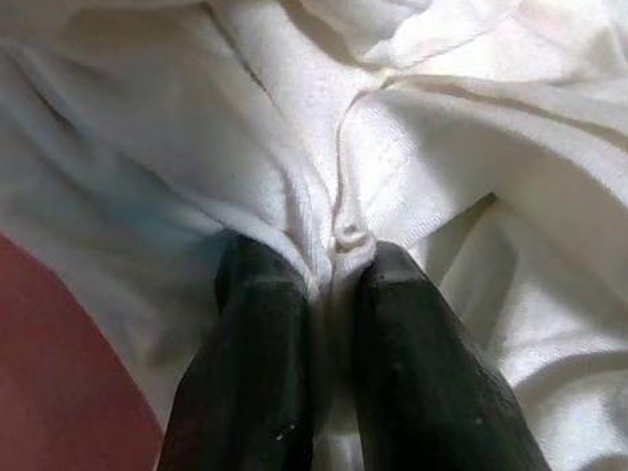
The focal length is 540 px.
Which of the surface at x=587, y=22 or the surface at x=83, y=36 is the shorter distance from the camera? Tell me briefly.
Should be the surface at x=83, y=36.

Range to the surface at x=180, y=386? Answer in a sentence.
I'd estimate 6.6 cm.

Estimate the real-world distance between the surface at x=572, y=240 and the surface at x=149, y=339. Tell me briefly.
7.5 cm

